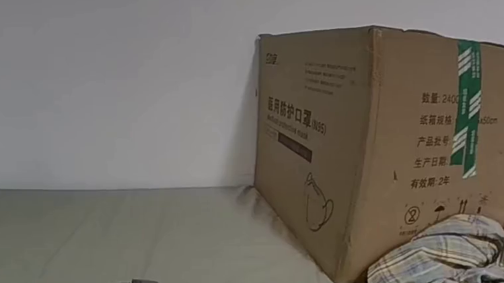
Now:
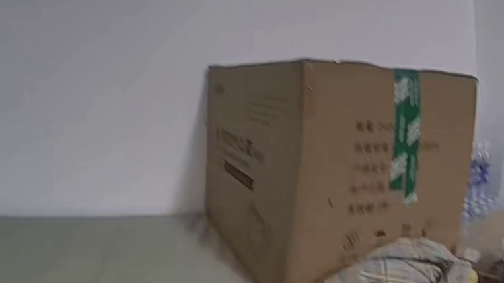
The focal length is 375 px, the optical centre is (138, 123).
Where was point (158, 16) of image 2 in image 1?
out of view
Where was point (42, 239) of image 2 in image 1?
[90, 213]
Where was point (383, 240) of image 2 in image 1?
[442, 215]
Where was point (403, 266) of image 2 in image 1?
[462, 243]
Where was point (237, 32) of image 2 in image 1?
[287, 0]
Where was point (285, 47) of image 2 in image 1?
[334, 16]
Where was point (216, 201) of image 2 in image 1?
[267, 173]
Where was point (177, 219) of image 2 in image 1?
[226, 191]
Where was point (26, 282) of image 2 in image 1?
[78, 258]
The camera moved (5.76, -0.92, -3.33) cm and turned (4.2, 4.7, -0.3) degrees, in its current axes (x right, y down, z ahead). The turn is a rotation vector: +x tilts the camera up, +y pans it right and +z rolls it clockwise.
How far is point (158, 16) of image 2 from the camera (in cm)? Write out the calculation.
In image 1: out of view, so can't triangulate
Depth ≈ 117.9 cm
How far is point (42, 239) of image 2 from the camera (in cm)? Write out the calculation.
In image 1: (90, 213)
Lens distortion: too large to triangulate
Depth ≈ 101.4 cm
